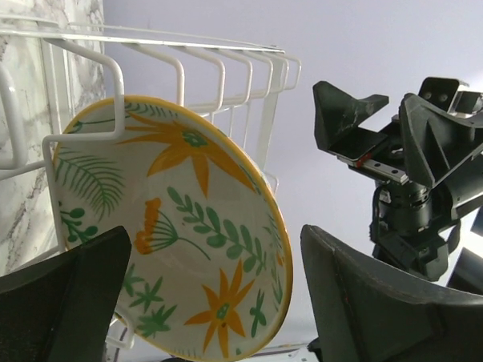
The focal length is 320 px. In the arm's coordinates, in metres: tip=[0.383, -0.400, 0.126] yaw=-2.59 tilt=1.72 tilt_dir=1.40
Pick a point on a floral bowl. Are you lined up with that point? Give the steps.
Floral bowl: pixel (206, 292)
Going straight down, the gripper lands at: (214, 231)
Offset right in the image ≈ -0.013 m
Offset up in the image ≈ 0.034 m (as if seen from straight overhead; perspective puts the point's pixel below the landing spot)
Image right, in the arm's axes = (cos(yaw), sin(yaw)) = (cos(-2.59), sin(-2.59)) = (-0.852, -0.524)
Image up, in the arm's axes = (-sin(yaw), cos(yaw)) = (0.524, -0.852)
Move = offset right * image right + offset up * image up = -0.013 * (-0.852, -0.524) + 0.034 * (0.524, -0.852) = (0.029, -0.022) m
Goal = tip + move = (0.383, -0.400) + (0.029, -0.022) = (0.412, -0.422) m
Length of the move = sqrt(0.029^2 + (-0.022)^2) = 0.036 m
Lined up (within 0.02 m)? 0.036 >= 0.02, so no
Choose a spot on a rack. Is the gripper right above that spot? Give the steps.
Rack: pixel (62, 42)
Going straight down, the gripper lands at: (214, 231)
Offset right in the image ≈ 0.019 m (as if seen from straight overhead; perspective puts the point's pixel left of the landing spot)
Offset up in the image ≈ -0.075 m (as if seen from straight overhead; perspective puts the point's pixel above the landing spot)
Image right, in the arm's axes = (cos(yaw), sin(yaw)) = (cos(-2.59), sin(-2.59)) = (-0.852, -0.524)
Image up, in the arm's axes = (-sin(yaw), cos(yaw)) = (0.524, -0.852)
Move = offset right * image right + offset up * image up = 0.019 * (-0.852, -0.524) + (-0.075) * (0.524, -0.852) = (-0.055, 0.054) m
Goal = tip + move = (0.383, -0.400) + (-0.055, 0.054) = (0.328, -0.346) m
Length of the move = sqrt((-0.055)^2 + 0.054^2) = 0.077 m
Lined up (within 0.02 m)? 0.077 >= 0.02, so no
